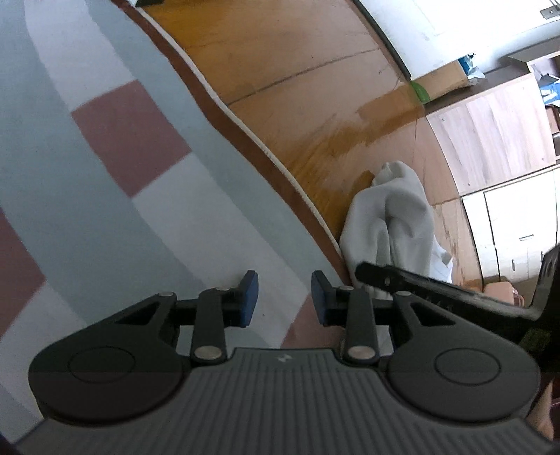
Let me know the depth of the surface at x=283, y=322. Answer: 0.185m
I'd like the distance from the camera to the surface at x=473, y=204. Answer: 1.097m
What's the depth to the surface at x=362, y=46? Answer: 0.571m
